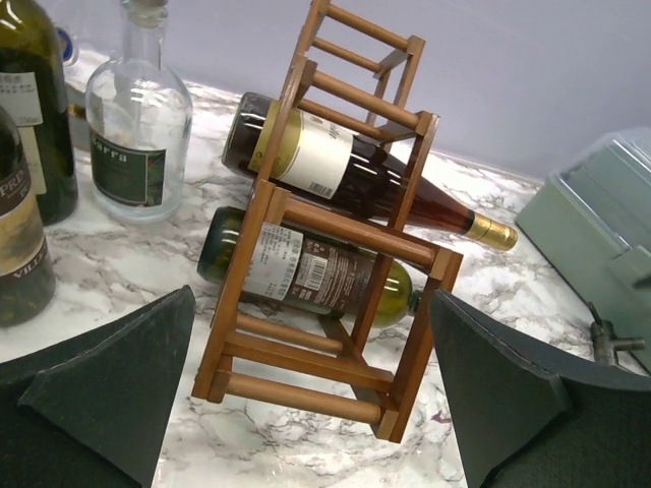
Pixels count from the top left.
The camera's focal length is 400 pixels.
In top-left-origin pixel coordinates, is the y of the olive-green bottle at (27, 282) minus the y of the wine bottle at (33, 90) positive or negative?
positive
Treating the image as a 2D array with row 0 at the bottom, is the olive-green bottle at (27, 282) in a lower-numbered row than the wine bottle at (33, 90)?
yes
